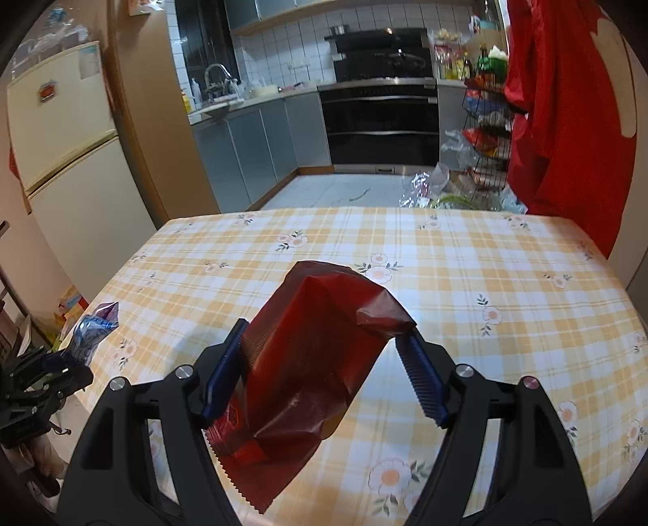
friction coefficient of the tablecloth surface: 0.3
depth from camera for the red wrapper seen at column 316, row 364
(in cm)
9.9

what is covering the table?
A yellow and white checked cloth with a flower print is on the table.

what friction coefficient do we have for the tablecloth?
The tablecloth's friction coefficient is 0.3.

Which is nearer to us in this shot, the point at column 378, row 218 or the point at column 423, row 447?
point at column 423, row 447

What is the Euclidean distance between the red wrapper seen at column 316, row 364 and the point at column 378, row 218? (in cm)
42.4

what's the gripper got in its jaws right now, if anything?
It's holding a shiny dark red packet between its two jaws.

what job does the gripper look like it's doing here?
It seems to be picking up or moving a red packet over the table.

